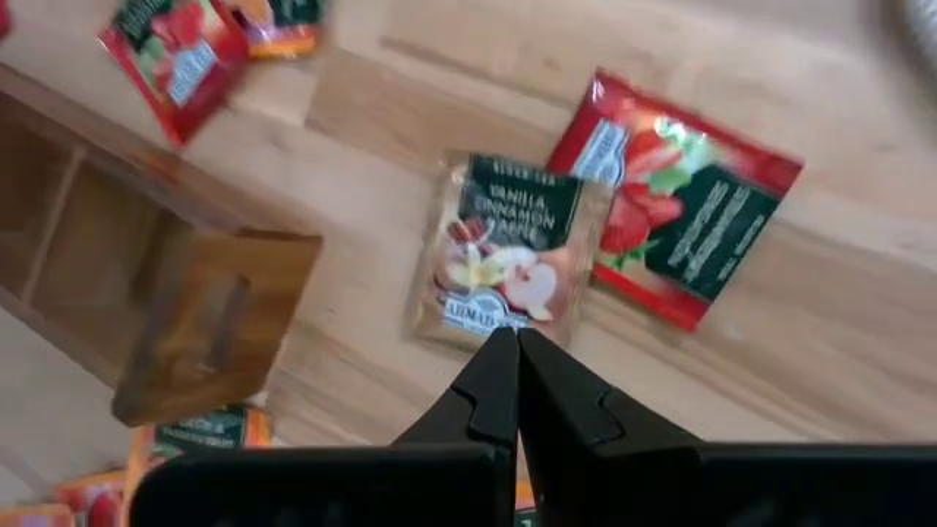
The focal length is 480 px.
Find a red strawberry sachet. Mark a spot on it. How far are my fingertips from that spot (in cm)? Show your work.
Where the fingertips would meet: pixel (523, 345), depth ~ 10.9 cm
Red strawberry sachet: pixel (704, 185), depth ~ 15.9 cm
Ahead = object depth - fingertip depth = 15.9 - 10.9 = 5.0 cm
Right of the fingertips ~ 6.6 cm
Down from the fingertips ~ -4.5 cm
Distance = sqrt(ahead**2 + right**2 + down**2) = sqrt(5.0**2 + 6.6**2 + (-4.5)**2) = 9.4 cm
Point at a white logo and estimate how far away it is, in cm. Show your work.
Position in the image: (479, 314)
Edge pixels: (444, 318), (509, 307)
Span in the image = sqrt((509 - 444)**2 + (318 - 307)**2) = 66 px
Real span ~ 2.6 cm
Depth = focal length * real span / span in the image = 480 * 2.6 / 66 = 18.9 cm
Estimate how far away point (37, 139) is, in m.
0.223
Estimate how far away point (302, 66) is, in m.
0.209
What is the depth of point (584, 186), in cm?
16.9
